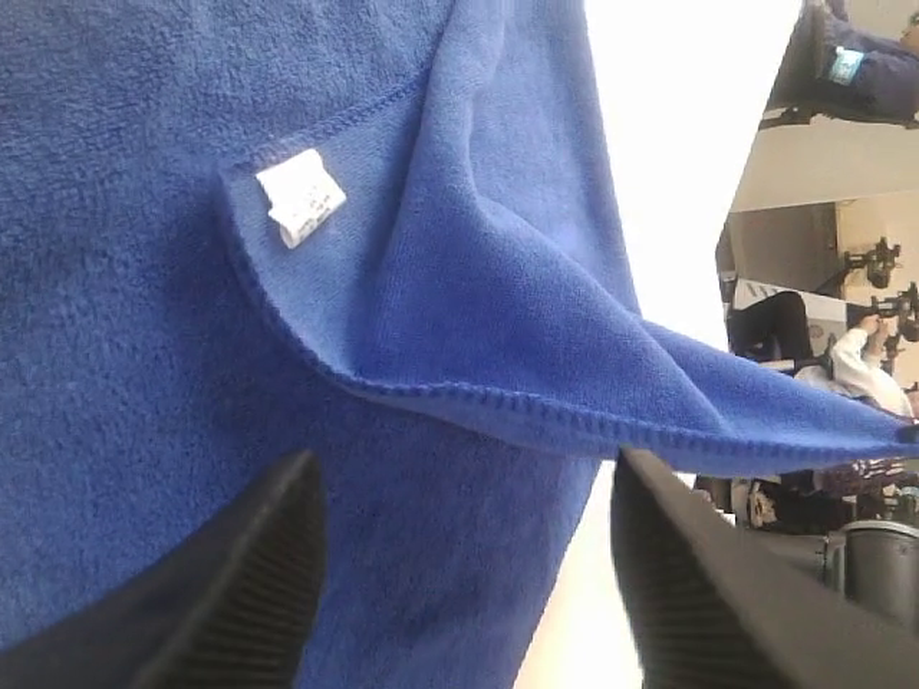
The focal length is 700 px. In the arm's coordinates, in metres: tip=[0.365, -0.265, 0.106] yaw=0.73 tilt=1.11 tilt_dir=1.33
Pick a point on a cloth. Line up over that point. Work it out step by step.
Cloth: at (451, 343)
Where the gripper would land: (176, 485)
Offset right in the image ≈ 0.067 m
Offset up in the image ≈ 0.037 m
Image right, in the arm's axes = (cos(yaw), sin(yaw)) = (cos(0.73), sin(0.73)) = (0.745, 0.667)
Image up, in the arm's axes = (-sin(yaw), cos(yaw)) = (-0.667, 0.745)
Move = offset right · image right + offset up · image up = 0.067 · (0.745, 0.667) + 0.037 · (-0.667, 0.745) = (0.025, 0.072) m
New position = tip + move = (0.365, -0.265) + (0.025, 0.072) = (0.390, -0.193) m
Length of the move = √(0.025² + 0.072²) = 0.076 m
Lined up before the move (within 0.02 m)? 0.076 ≥ 0.02, so no
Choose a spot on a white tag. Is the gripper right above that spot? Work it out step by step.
White tag: at (305, 194)
Where the gripper would land: (176, 485)
Offset right in the image ≈ 0.026 m
Offset up in the image ≈ 0.074 m
Image right, in the arm's axes = (cos(yaw), sin(yaw)) = (cos(0.73), sin(0.73)) = (0.745, 0.667)
Image up, in the arm's axes = (-sin(yaw), cos(yaw)) = (-0.667, 0.745)
Move = offset right · image right + offset up · image up = 0.026 · (0.745, 0.667) + 0.074 · (-0.667, 0.745) = (-0.030, 0.072) m
New position = tip + move = (0.365, -0.265) + (-0.030, 0.072) = (0.335, -0.193) m
Length of the move = √((-0.030)² + 0.072²) = 0.078 m
Lined up (within 0.02 m)? 0.078 ≥ 0.02, so no
